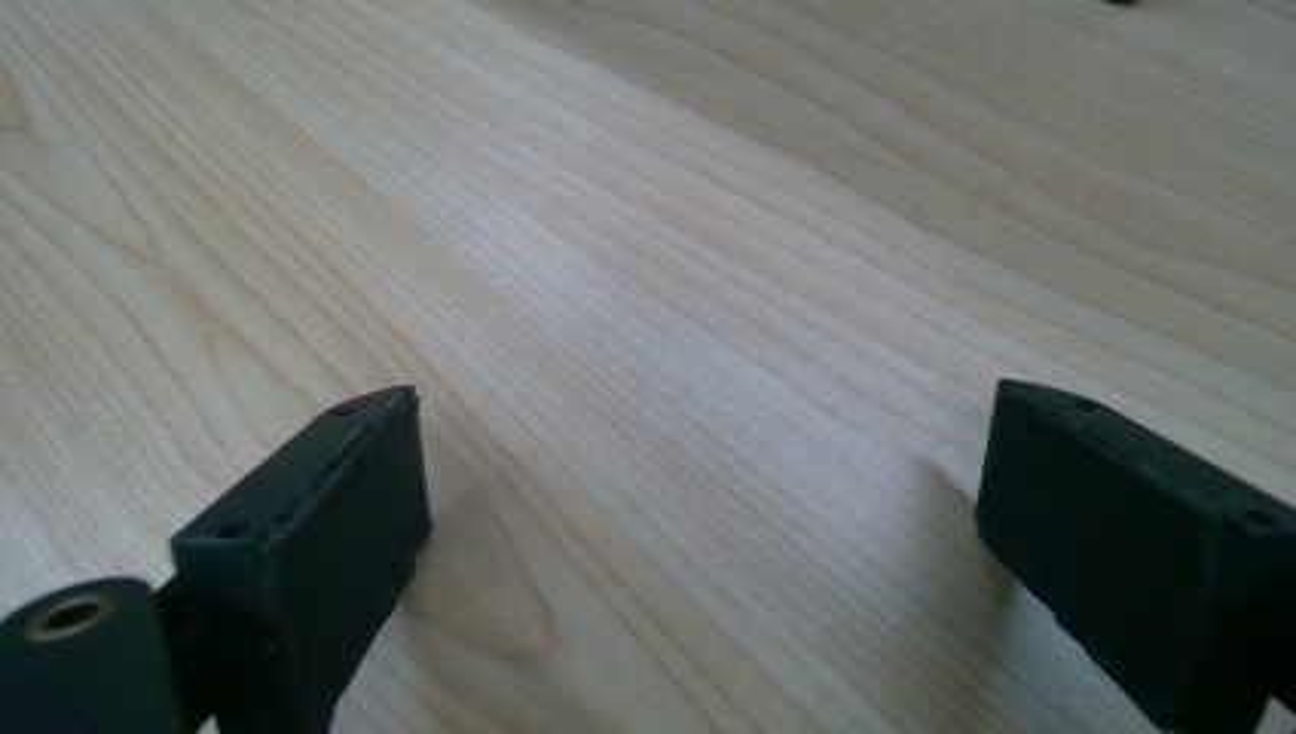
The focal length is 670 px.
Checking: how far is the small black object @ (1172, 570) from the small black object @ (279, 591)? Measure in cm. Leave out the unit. 9.2
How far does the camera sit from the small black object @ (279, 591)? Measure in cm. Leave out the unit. 6.6
